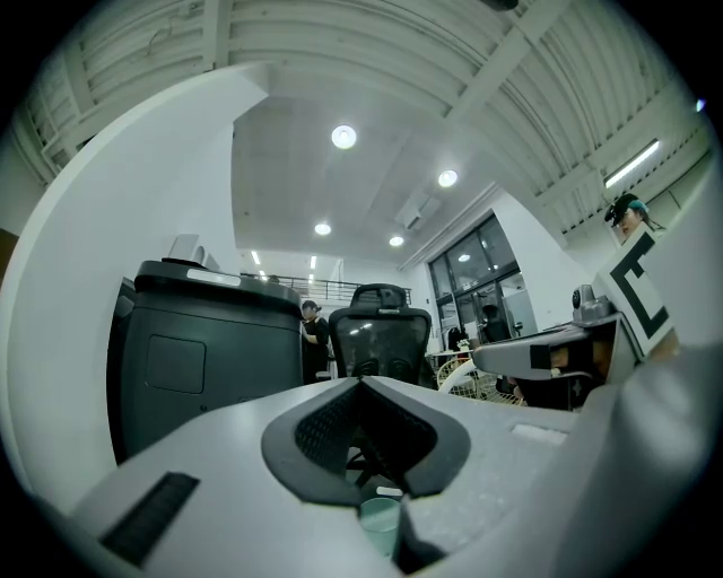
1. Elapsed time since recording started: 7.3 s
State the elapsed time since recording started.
7.3 s
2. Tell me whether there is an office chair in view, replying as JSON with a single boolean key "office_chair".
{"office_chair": true}
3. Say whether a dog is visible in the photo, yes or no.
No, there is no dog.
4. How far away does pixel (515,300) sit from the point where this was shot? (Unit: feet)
13.1 feet
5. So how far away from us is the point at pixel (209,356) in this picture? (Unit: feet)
1.0 feet
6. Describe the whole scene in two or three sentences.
A fisheye view shows a white-walled indoor space with a ribbed ceiling and several lights. Beyond the pale gripper in the foreground are a large dark machine-like box on the left, a black mesh office chair in the middle, and dark-framed windows behind it. One person in dark clothes stands in the background, and another wearing dark headgear is partly visible at the right.
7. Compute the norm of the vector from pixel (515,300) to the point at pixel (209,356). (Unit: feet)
19.9 feet
